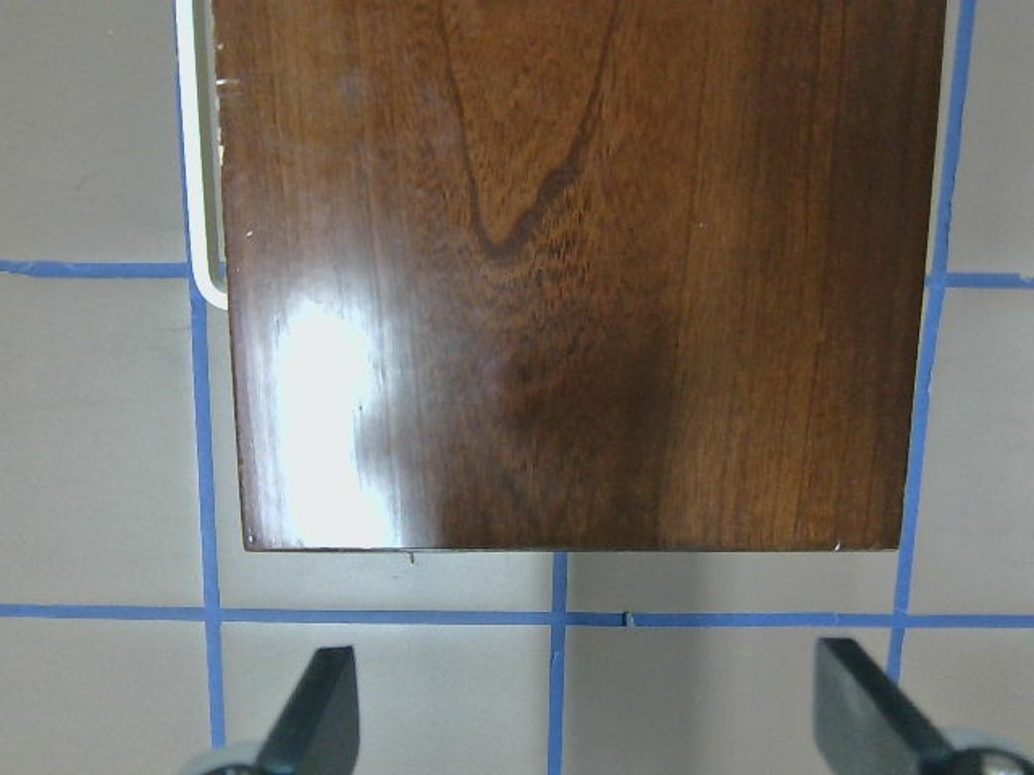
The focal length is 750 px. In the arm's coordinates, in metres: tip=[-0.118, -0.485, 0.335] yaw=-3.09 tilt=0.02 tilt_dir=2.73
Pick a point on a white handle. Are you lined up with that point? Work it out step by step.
White handle: pixel (191, 41)
Where the gripper would land: (550, 497)
Gap right in the image ≈ -0.146 m
Gap up in the image ≈ 0.188 m
Image right, in the arm's axes = (cos(yaw), sin(yaw)) = (cos(-3.09), sin(-3.09)) = (-0.999, -0.052)
Image up, in the arm's axes = (-sin(yaw), cos(yaw)) = (0.052, -0.999)
Move = gap right × image right + gap up × image up = -0.146 × (-0.999, -0.052) + 0.188 × (0.052, -0.999) = (0.156, -0.180) m
Target = tip + move = (-0.118, -0.485) + (0.156, -0.180) = (0.038, -0.665) m
Distance to move = √(0.156² + (-0.180)²) = 0.238 m
Lined up (within 0.02 m)? 0.238 ≥ 0.02, so no
